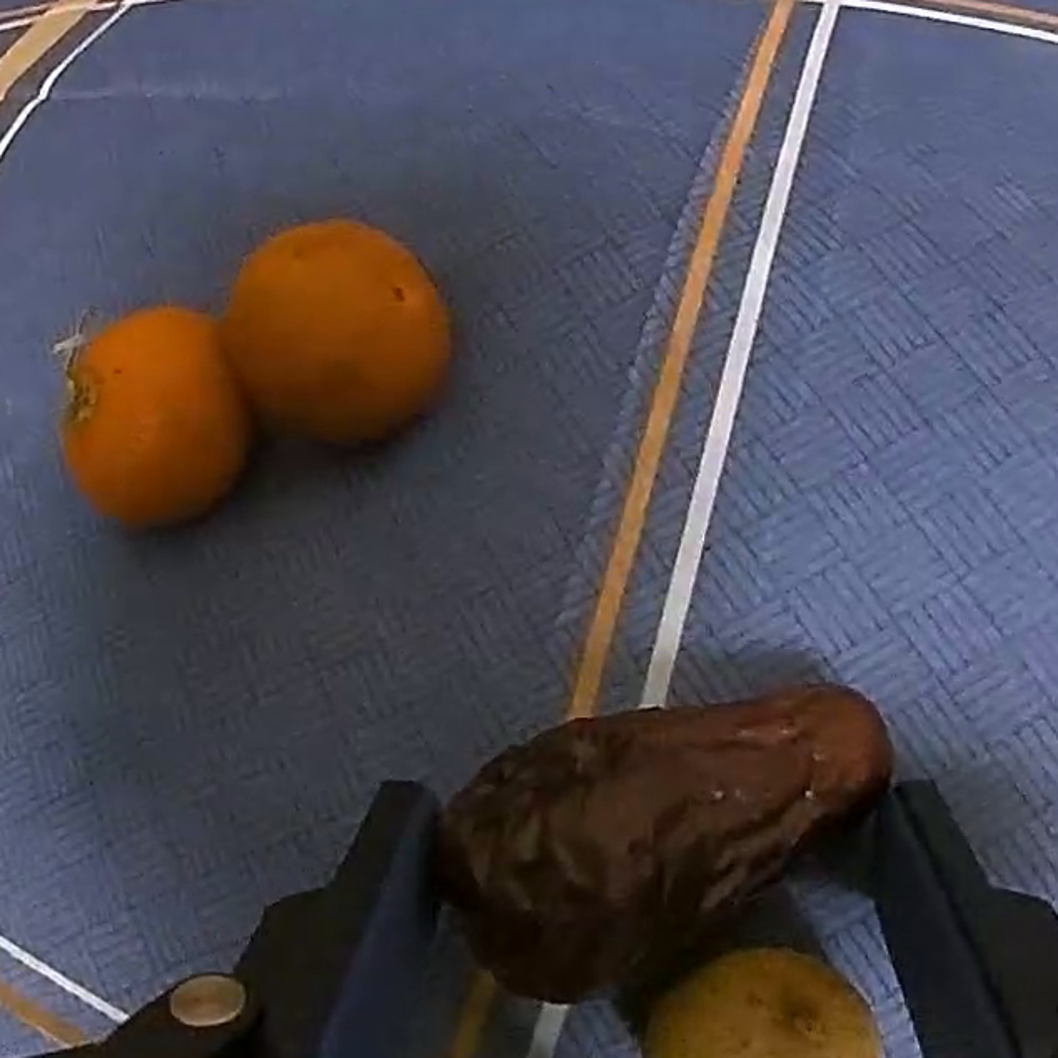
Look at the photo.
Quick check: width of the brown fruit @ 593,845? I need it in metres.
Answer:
0.026m
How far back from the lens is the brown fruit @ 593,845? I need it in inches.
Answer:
4.1in
